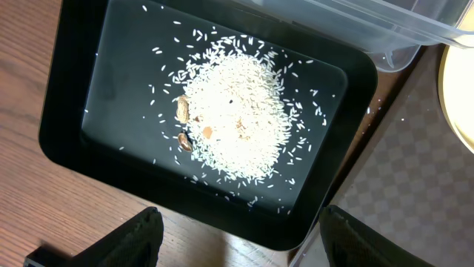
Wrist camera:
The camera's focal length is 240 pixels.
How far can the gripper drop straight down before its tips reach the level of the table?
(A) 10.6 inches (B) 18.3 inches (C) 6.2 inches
C
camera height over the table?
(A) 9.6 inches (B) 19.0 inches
A
